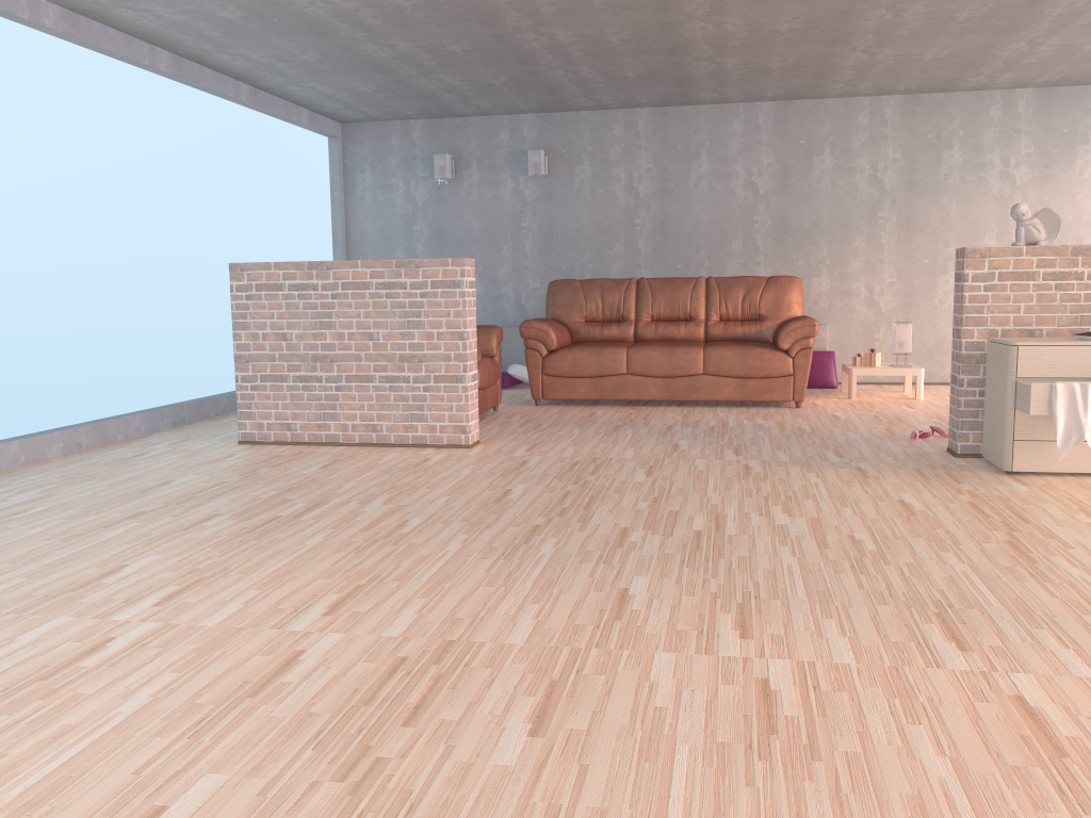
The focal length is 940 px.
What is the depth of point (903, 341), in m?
7.34
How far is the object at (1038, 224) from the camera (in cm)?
469.0
